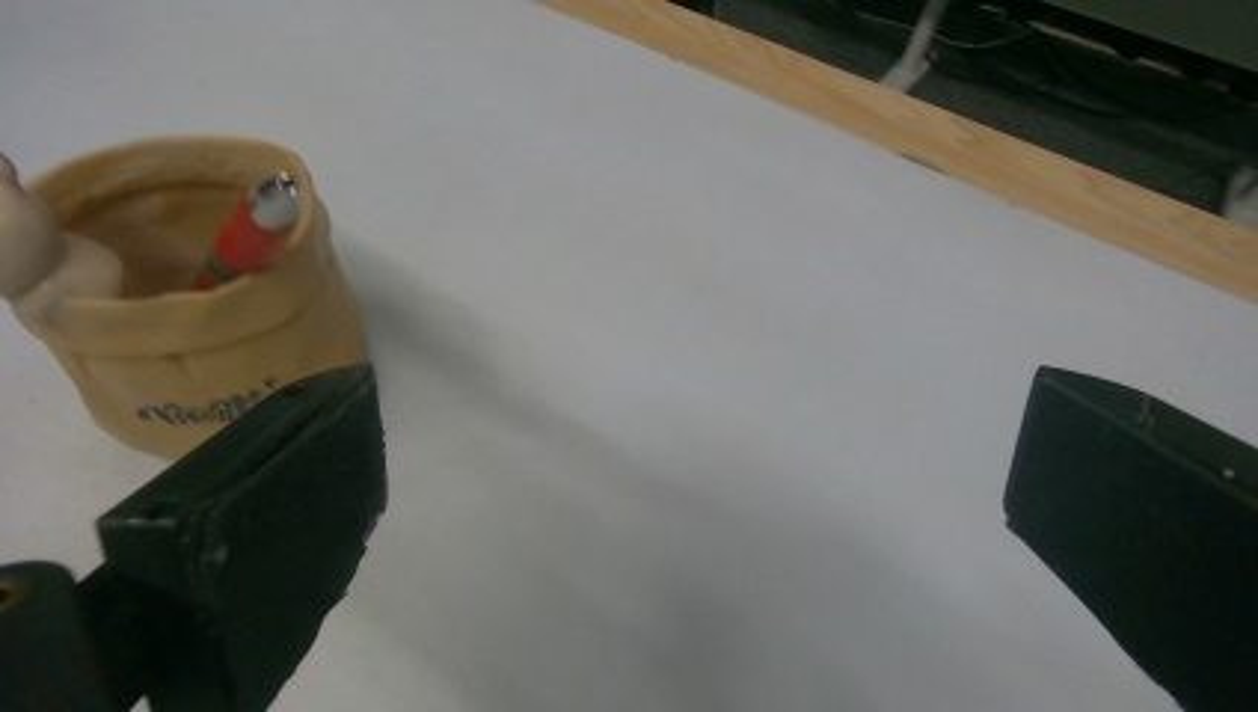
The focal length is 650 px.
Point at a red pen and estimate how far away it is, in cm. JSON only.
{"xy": [259, 223], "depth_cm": 15.5}
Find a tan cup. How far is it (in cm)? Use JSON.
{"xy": [173, 354], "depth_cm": 16.5}
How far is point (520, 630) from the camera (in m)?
0.191
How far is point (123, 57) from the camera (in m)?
0.341
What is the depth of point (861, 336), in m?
0.268
